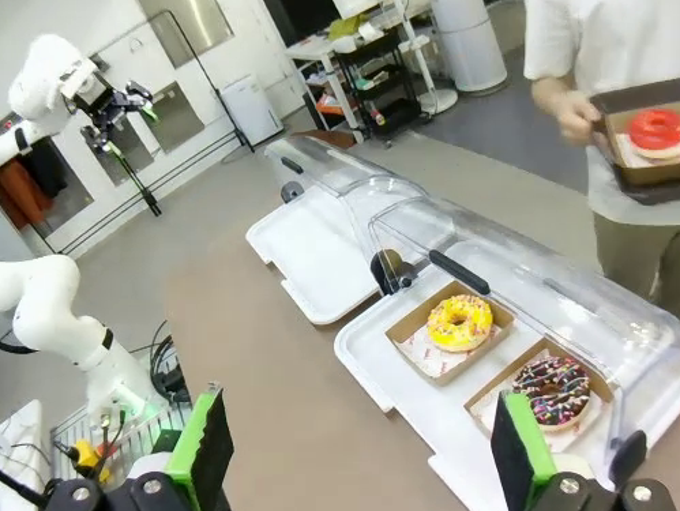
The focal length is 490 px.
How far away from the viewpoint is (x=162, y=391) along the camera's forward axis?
41.69 inches

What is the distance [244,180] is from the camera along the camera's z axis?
371.0cm

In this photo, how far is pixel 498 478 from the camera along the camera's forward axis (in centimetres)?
49.0

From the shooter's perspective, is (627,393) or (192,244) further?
(192,244)

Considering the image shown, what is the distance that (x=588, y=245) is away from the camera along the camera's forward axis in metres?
1.87

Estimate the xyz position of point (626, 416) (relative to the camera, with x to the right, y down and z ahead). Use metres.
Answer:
(0.285, 0.158, 0.416)

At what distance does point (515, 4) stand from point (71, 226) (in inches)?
203.61

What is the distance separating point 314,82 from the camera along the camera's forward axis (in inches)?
138.90

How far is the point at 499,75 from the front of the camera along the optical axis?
333.3 cm

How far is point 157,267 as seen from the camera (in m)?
3.24

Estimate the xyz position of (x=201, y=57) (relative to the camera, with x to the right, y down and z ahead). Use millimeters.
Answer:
(-1235, -1765, 4051)

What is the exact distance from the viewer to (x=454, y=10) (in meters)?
3.00

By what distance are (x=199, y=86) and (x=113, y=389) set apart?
12.093 feet

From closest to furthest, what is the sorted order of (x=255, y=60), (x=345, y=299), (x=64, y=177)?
(x=345, y=299) → (x=64, y=177) → (x=255, y=60)

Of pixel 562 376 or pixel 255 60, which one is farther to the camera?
pixel 255 60

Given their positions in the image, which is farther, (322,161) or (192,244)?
(192,244)

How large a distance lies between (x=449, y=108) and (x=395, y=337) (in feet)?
9.99

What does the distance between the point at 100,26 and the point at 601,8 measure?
13.612 ft

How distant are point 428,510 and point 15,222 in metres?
4.40

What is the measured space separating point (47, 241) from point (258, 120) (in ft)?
7.21

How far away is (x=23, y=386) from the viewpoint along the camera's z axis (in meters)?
2.87

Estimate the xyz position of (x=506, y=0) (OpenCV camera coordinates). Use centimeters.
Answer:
(195.7, -301.4, 507.4)

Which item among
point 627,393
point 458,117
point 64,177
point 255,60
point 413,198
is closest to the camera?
point 627,393
